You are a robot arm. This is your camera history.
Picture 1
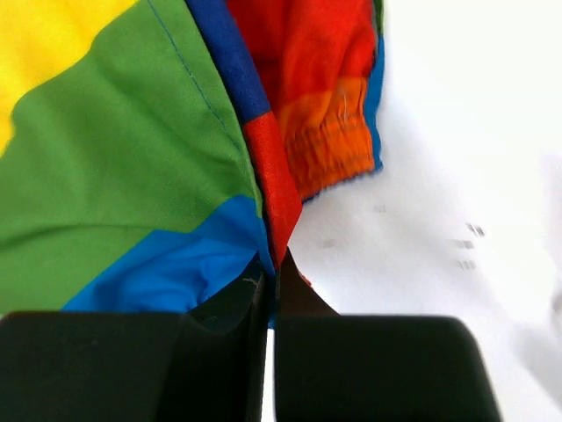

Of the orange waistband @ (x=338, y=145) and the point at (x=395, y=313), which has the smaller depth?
The orange waistband @ (x=338, y=145).
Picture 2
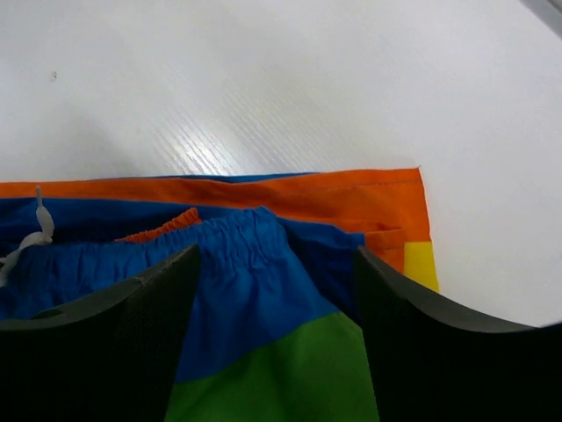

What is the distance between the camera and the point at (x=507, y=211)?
222 mm.
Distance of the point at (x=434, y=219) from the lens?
223 mm.
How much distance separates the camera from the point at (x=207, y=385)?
165 mm.
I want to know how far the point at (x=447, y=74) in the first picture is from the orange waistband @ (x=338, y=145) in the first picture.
67 mm.
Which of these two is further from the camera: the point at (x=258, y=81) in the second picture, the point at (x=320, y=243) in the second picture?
The point at (x=258, y=81) in the second picture.
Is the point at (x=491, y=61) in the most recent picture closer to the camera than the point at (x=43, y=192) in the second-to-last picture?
No.
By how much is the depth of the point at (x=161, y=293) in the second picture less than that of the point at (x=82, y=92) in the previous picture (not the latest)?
51 mm.
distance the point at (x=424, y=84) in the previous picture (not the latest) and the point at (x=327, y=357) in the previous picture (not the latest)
179 mm.
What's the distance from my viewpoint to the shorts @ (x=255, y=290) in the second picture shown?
176 mm.
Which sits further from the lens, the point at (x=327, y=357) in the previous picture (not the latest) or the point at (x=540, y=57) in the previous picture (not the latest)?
The point at (x=540, y=57) in the previous picture (not the latest).
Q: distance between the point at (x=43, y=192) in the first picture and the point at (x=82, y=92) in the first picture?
54 mm.
